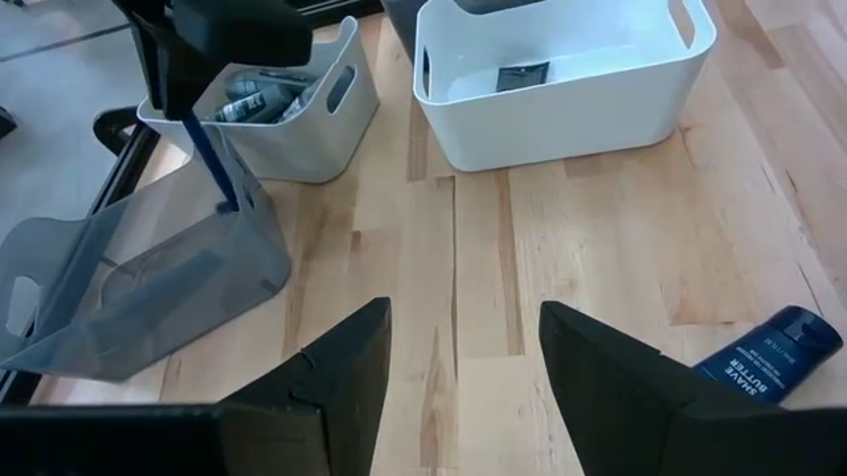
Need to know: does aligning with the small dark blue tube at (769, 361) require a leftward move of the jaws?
No.
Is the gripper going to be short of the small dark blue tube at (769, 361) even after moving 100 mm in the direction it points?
No.
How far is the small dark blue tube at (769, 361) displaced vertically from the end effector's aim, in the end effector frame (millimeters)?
73 mm down relative to the gripper axis.
